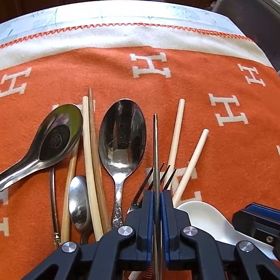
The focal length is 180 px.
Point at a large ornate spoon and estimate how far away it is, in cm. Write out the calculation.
Position in the image: (122, 134)
Edges: (100, 161), (139, 164)
Apparent size = sqrt((139 - 100)**2 + (164 - 161)**2) = 39 px
Physical size ~ 3.1 cm
Distance = focal length * physical size / apparent size = 180 * 3.1 / 39 = 14.3 cm
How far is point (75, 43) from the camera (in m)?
0.20
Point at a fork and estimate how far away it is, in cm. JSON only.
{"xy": [145, 183], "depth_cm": 14.6}
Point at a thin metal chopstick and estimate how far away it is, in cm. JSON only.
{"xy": [155, 145], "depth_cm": 15.2}
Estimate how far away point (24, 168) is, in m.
0.12
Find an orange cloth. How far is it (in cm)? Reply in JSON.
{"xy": [227, 157], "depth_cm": 17.2}
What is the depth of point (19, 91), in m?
0.16
